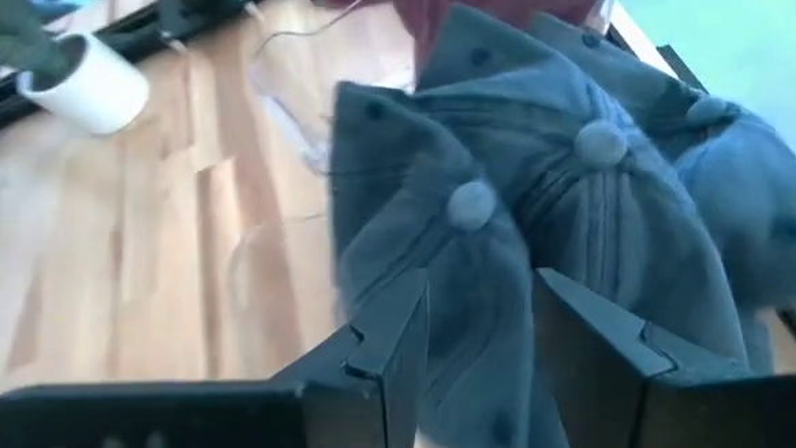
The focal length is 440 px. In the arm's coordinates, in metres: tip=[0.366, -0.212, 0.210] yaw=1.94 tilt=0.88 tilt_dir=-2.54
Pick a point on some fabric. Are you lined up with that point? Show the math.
Fabric: at (553, 160)
Where the gripper would land if lowered straight down: (506, 318)
Gap right in the picture ≈ 0.019 m
Gap up in the picture ≈ 0.058 m
Picture right, in the arm's axes = (cos(yaw), sin(yaw)) = (cos(1.94), sin(1.94)) = (-0.361, 0.933)
Picture up, in the arm's axes = (-sin(yaw), cos(yaw)) = (-0.933, -0.361)
Move = gap right × picture right + gap up × picture up = 0.019 × (-0.361, 0.933) + 0.058 × (-0.933, -0.361) = (-0.061, -0.003) m
Target = tip + move = (0.366, -0.212) + (-0.061, -0.003) = (0.305, -0.215) m
Distance to move = √((-0.061)² + (-0.003)²) = 0.061 m
Lined up (within 0.02 m)? 0.061 ≥ 0.02, so no
